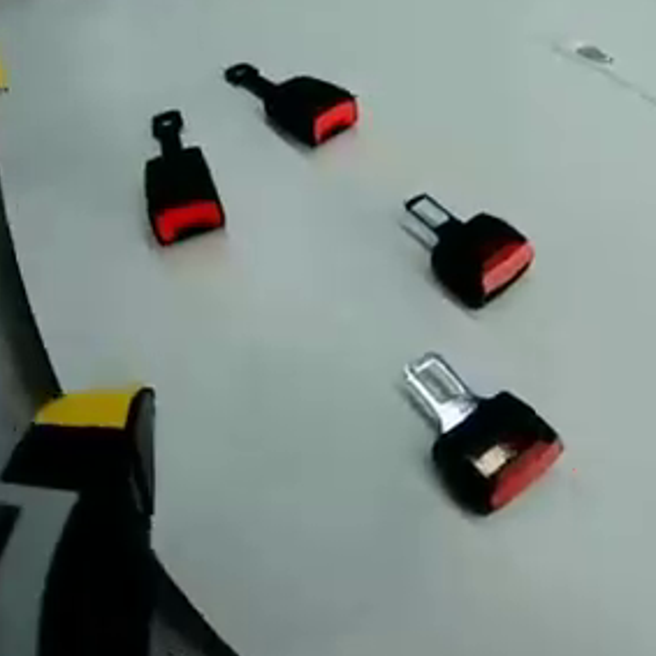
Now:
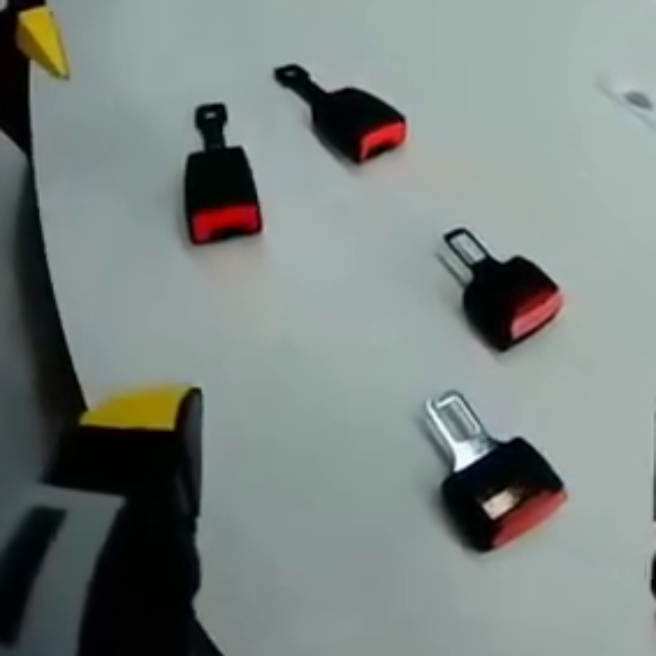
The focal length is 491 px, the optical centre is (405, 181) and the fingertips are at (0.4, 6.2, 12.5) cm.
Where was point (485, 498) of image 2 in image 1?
[476, 455]
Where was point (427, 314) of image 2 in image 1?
[396, 281]
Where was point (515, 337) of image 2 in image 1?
[487, 292]
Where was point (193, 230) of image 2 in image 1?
[158, 232]
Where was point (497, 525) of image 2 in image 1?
[492, 482]
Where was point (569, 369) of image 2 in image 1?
[546, 318]
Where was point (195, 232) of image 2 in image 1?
[161, 234]
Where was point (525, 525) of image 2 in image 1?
[521, 482]
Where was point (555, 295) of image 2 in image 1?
[523, 247]
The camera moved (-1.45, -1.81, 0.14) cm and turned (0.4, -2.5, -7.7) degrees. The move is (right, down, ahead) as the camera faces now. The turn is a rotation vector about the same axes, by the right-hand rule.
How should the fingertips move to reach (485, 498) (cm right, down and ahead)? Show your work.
Same point in image 1: (476, 455)
Lens distortion: too large to triangulate
Estimated depth ~ 18.6 cm
Right of the camera ~ 3.6 cm
Down from the camera ~ 14.3 cm
From the fingertips = (right, down, depth) - fingertips = (3.6, 14.3, 18.6) - (0.4, 6.2, 12.5) = (3.2, 8.1, 6.1) cm
Between the fingers? no
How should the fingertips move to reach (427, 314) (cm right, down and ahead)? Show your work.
Same point in image 1: (396, 281)
Lens distortion: small
Corrected for the turn = (396, 281) rotated by (-0.4, 2.5, 7.7) degrees = (404, 284)
Shift in y = 284 - 314 = -30 px
Pixels from centre = 284 - 181 = 103 px
Depth = (focal length * move down - pixels from centre * move ahead) / shift = (491 * (-1.81) - 103 * 0.14) / (-30) = (-888.71 - 14.42) / (-30) = -903.13 / (-30) = 30.1 cm
Right of the camera ~ 1.4 cm
Down from the camera ~ 8.4 cm
From the fingertips = (right, down, depth) - fingertips = (1.4, 8.4, 30.1) - (0.4, 6.2, 12.5) = (1.0, 2.2, 17.6) cm
Between the fingers? no
